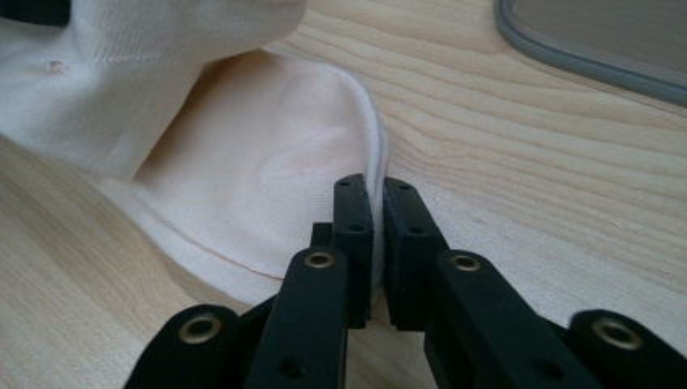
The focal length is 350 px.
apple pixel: not in this picture
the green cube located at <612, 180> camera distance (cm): not visible
